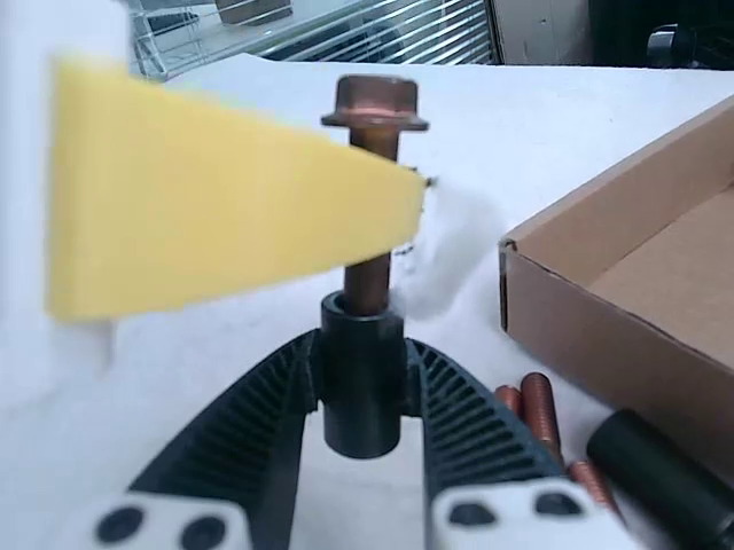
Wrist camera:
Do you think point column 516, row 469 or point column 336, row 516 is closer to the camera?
Point column 516, row 469.
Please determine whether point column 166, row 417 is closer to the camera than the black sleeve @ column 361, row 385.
No.
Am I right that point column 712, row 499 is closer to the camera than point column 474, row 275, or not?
Yes.
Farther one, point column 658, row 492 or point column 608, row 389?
Point column 608, row 389.
